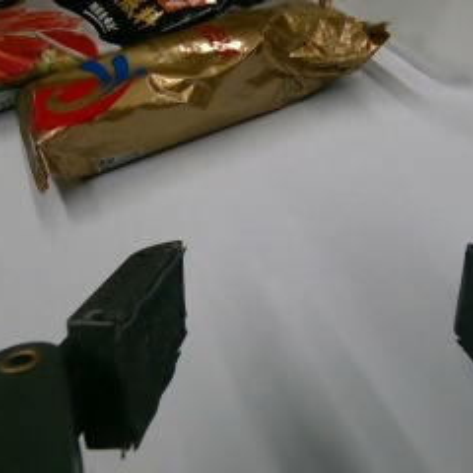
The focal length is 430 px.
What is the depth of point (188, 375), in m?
0.143
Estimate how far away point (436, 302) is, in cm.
15.4
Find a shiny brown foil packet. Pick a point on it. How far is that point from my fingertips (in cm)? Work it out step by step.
Where the fingertips would meet: at (313, 261), depth ~ 11.2 cm
Shiny brown foil packet: at (213, 73), depth ~ 19.6 cm
Ahead = object depth - fingertip depth = 19.6 - 11.2 = 8.4 cm
Right of the fingertips ~ -3.9 cm
Down from the fingertips ~ -8.1 cm
Total distance = sqrt(ahead**2 + right**2 + down**2) = sqrt(8.4**2 + (-3.9)**2 + (-8.1)**2) = 12.3 cm
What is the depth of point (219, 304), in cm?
15.9
